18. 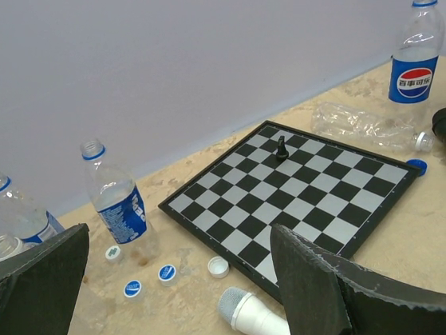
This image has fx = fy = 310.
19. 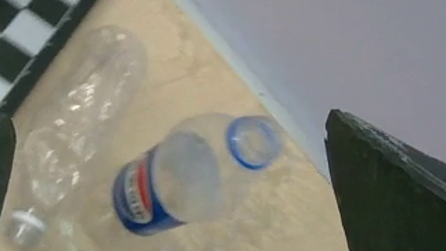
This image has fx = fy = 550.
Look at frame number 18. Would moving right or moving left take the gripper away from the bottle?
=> right
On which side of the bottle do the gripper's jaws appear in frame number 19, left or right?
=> right
